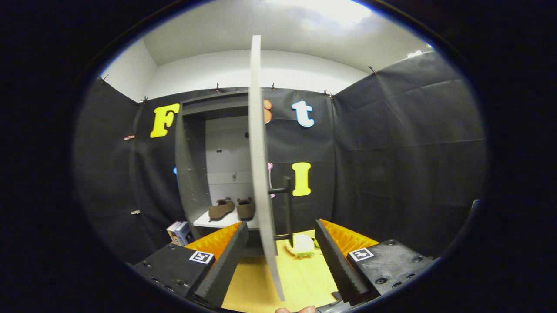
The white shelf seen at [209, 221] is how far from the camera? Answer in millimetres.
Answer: 535 millimetres.
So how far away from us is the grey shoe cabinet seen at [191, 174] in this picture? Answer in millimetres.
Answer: 579 millimetres.
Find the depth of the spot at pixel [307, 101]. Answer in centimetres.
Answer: 108.6 centimetres.
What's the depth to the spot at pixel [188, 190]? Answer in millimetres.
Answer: 533 millimetres.
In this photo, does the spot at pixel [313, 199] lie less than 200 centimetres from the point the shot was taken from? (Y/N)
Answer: Y.
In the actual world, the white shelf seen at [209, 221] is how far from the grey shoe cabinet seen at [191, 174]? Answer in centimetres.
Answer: 26.8 centimetres.
